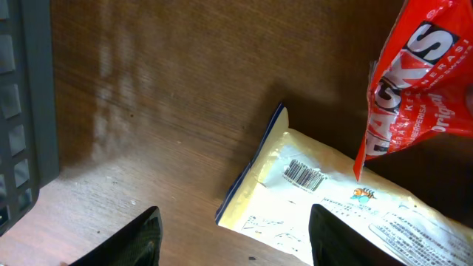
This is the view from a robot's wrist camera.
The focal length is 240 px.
[request] I want to touch the red snack bag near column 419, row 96. How should I move, in my own frame?
[reply] The red snack bag is 10.8cm right, 3.0cm up and 6.4cm forward.
